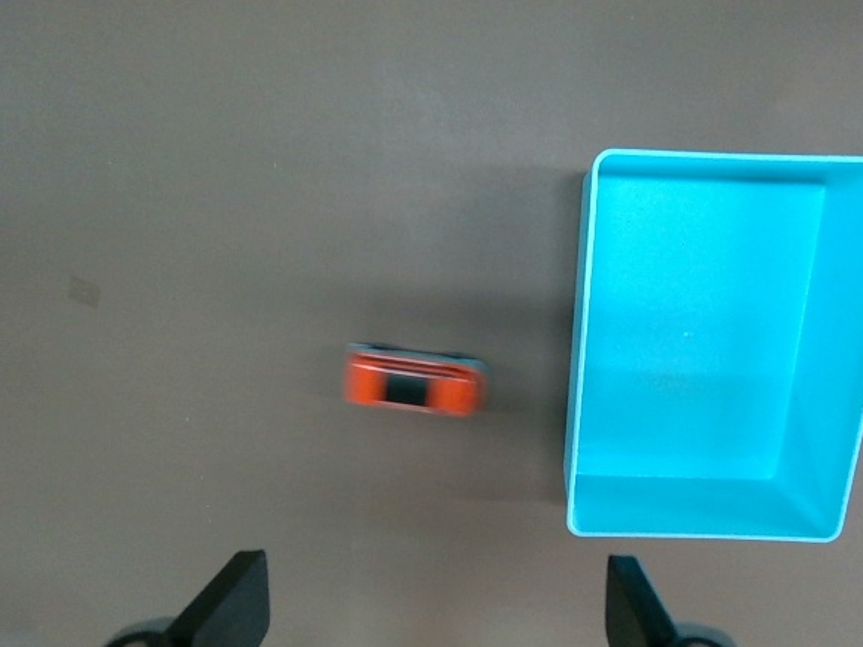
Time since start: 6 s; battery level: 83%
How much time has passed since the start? 6 seconds
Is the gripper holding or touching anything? No, the gripper isn't holding or touching anything.
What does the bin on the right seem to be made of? Probably plastic
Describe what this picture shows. An empty bright blue bin and a small, slightly blurred orange and black object sit on a plain grey-brown surface, with two dark gripper fingers at the bottom edge.
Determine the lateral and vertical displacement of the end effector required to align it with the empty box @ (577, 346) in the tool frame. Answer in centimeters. 9.7 right, 3.2 up
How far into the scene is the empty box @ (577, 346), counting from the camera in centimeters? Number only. 49.8
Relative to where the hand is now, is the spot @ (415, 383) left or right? left
